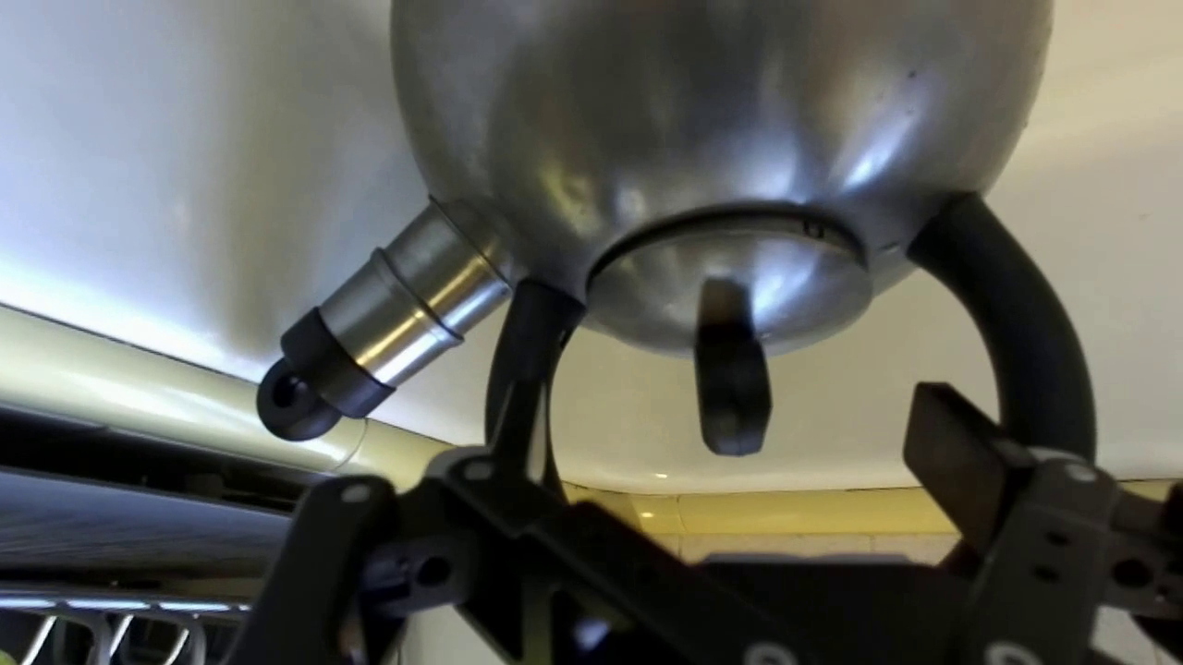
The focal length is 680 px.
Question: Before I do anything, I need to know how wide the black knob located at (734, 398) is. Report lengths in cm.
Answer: 1.7

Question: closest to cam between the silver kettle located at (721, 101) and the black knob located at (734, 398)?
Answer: silver kettle

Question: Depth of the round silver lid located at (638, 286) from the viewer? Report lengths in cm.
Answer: 16.2

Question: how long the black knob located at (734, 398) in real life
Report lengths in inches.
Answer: 1.7

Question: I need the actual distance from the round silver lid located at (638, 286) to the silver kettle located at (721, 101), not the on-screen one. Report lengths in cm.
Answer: 4.7

